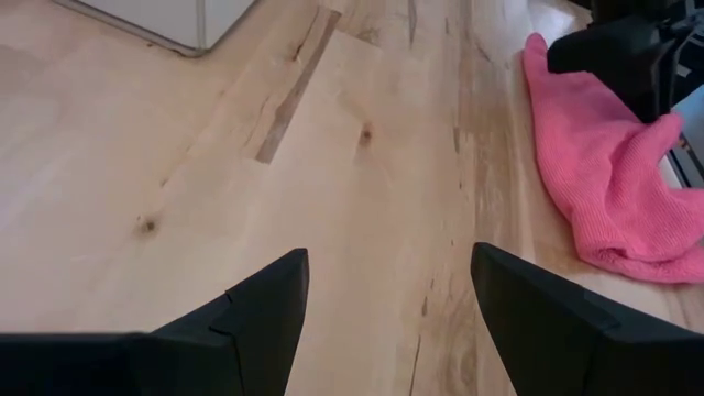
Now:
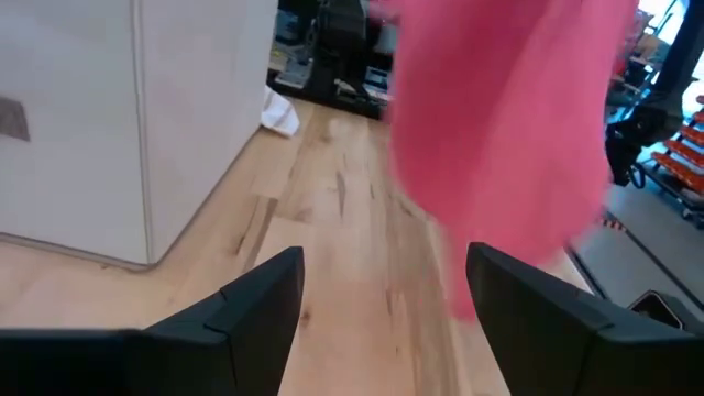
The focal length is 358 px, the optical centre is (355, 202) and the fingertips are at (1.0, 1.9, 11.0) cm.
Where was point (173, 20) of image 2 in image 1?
out of view
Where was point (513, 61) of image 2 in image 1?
out of view
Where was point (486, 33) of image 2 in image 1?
out of view
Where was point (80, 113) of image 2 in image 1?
out of view
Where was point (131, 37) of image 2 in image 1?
out of view
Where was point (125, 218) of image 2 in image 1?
out of view
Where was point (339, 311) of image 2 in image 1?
[402, 138]
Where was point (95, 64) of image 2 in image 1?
out of view
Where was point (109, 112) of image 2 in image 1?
out of view
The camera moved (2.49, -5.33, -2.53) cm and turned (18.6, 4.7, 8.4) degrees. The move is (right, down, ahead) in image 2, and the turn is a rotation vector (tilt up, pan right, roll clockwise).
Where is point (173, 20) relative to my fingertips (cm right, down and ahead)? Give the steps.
In image 1: out of view, so can't triangulate
Depth ~ 20.7 cm
Right of the camera ~ -10.7 cm
Down from the camera ~ -10.7 cm
From the fingertips = (right, down, depth) - fingertips = (-10.7, -10.7, 20.7) - (1.0, 1.9, 11.0) = (-11.7, -12.6, 9.7) cm
Between the fingers? no
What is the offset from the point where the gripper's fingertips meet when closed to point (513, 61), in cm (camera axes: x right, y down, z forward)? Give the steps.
In image 1: out of view, so can't triangulate
Depth ~ 15.9 cm
Right of the camera ~ 7.1 cm
Down from the camera ~ -6.4 cm
From the fingertips = (right, down, depth) - fingertips = (7.1, -6.4, 15.9) - (1.0, 1.9, 11.0) = (6.1, -8.3, 4.9) cm
Between the fingers? no
